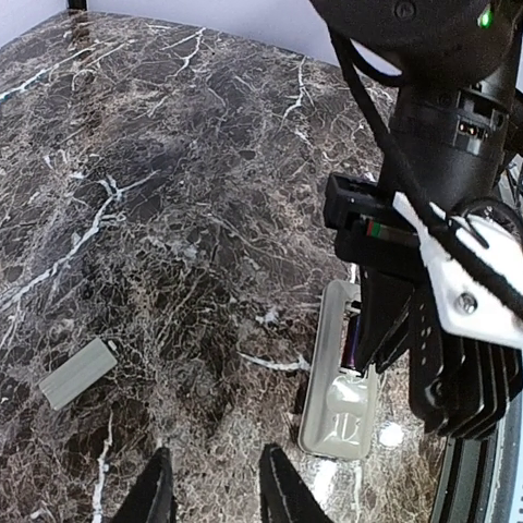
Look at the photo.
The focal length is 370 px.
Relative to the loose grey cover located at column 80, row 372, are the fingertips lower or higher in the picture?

lower

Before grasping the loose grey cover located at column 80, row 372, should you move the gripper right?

no

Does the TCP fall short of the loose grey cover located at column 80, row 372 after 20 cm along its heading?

no

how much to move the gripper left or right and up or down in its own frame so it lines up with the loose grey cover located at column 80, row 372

left 9.0 cm, then down 7.3 cm

